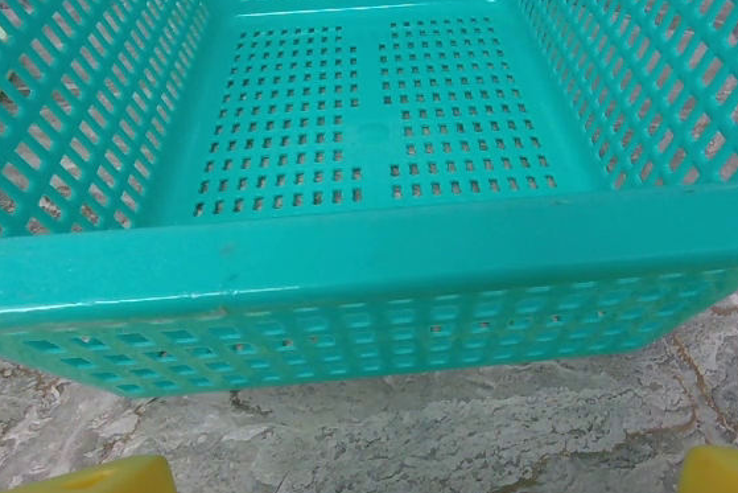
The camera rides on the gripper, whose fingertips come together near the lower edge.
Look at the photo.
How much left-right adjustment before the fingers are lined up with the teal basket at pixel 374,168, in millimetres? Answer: It's 23 mm to the left.
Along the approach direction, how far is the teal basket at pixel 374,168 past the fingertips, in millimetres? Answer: Roughly 178 mm ahead of the tips.
